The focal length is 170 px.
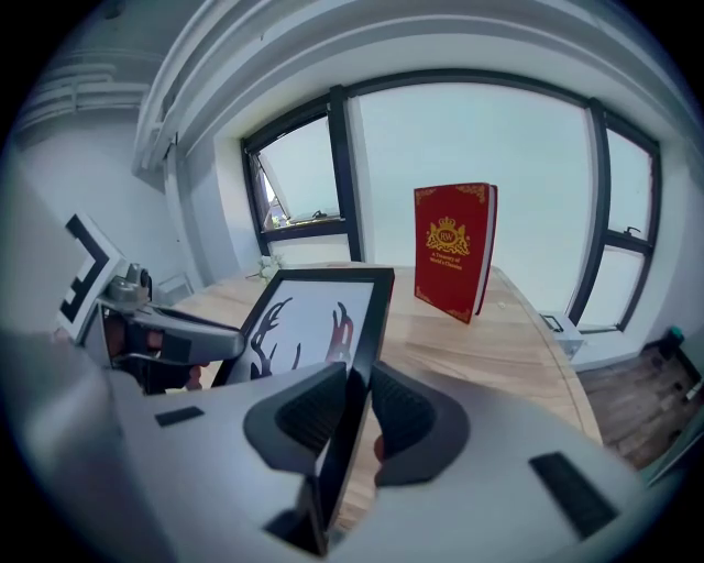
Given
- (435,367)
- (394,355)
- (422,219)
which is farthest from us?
(422,219)

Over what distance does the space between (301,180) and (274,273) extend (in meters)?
0.97

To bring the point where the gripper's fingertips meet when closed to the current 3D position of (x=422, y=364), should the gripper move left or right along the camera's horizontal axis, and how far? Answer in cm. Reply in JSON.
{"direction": "right", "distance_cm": 11.2}

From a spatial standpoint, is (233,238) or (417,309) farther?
(233,238)

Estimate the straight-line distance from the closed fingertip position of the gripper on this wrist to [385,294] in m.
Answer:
0.06

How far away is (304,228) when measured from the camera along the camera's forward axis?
45.85 inches

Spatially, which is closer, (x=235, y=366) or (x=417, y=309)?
(x=235, y=366)

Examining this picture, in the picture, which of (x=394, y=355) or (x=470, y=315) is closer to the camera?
(x=394, y=355)

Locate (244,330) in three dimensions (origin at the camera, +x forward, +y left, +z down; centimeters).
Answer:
(14.9, 11.8, 5.3)

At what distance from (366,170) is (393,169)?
6.45 inches

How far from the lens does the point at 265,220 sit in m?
1.31

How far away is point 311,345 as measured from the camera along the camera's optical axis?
129 mm

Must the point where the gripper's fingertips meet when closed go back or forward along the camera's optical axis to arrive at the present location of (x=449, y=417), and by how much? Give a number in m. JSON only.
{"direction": "back", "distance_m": 0.062}

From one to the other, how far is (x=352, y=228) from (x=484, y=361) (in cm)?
93.5

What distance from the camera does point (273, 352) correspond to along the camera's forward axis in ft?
0.43

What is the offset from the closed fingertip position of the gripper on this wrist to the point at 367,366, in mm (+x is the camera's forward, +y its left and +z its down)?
(4, -14, 9)

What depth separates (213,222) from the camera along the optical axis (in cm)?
110.2

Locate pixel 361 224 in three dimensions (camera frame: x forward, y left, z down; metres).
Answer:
(1.034, -0.022, -0.352)

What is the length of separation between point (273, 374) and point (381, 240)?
3.395 feet

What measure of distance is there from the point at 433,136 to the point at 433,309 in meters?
0.96

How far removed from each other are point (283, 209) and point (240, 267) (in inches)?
27.19

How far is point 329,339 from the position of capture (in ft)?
0.42

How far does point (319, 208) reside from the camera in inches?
53.32

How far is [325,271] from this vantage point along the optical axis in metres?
0.17

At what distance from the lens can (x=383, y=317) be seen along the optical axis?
127 millimetres

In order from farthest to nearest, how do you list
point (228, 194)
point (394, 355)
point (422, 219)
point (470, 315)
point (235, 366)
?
point (228, 194), point (422, 219), point (470, 315), point (394, 355), point (235, 366)

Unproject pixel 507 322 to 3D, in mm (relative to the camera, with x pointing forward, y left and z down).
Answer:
(279, -323, 93)
